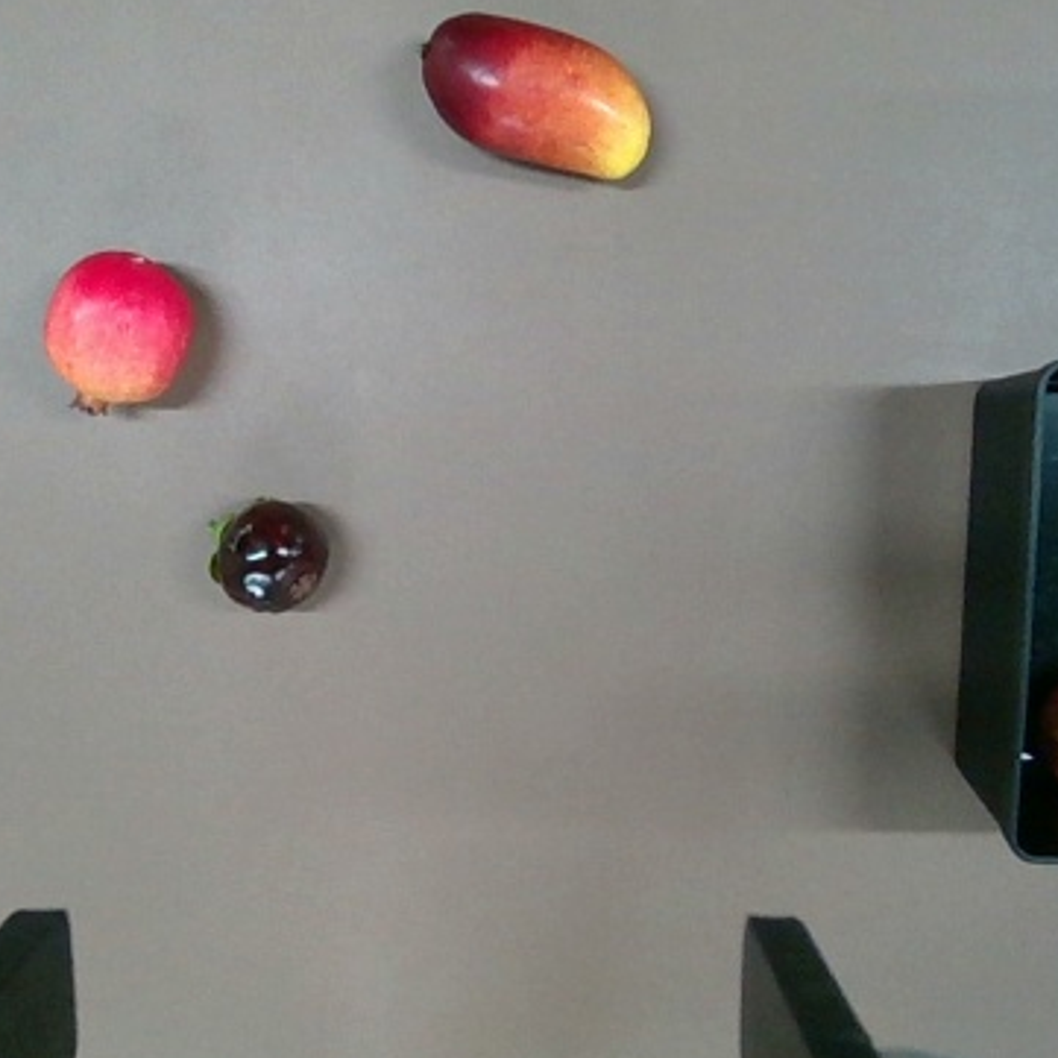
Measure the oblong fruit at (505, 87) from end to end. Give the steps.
True size ≈ 11.6 cm
Endpoints: (424, 67), (649, 123)
Size in the image = √((649 − 424)² + (123 − 67)²) = 232 px
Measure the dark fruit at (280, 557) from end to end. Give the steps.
True size ≈ 5.9 cm
Endpoints: (217, 544), (326, 568)
Size in the image = √((326 − 217)² + (568 − 544)²) = 112 px
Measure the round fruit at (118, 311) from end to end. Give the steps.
True size ≈ 7.6 cm
Endpoints: (118, 253), (118, 402)
Size in the image = 402 − 253 = 149 px
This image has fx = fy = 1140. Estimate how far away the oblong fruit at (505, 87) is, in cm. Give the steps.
Depth = focal length × true size / size in the image = 1140 × 11.6 / 232 = 57.0 cm
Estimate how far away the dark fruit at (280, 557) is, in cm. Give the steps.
Depth = focal length × true size / size in the image = 1140 × 5.9 / 112 = 60.1 cm
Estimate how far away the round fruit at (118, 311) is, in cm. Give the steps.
Depth = focal length × true size / size in the image = 1140 × 7.6 / 149 = 58.1 cm
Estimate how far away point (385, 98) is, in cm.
61.1
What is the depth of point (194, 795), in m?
0.673
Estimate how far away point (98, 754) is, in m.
0.672
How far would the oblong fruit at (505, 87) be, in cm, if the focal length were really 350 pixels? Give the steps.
Depth = focal length × true size / size in the image = 350 × 11.6 / 232 = 17.5 cm
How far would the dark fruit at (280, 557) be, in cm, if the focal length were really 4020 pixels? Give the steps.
Depth = focal length × true size / size in the image = 4020 × 5.9 / 112 = 211.8 cm
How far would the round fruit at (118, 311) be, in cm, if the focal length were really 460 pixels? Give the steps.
Depth = focal length × true size / size in the image = 460 × 7.6 / 149 = 23.5 cm
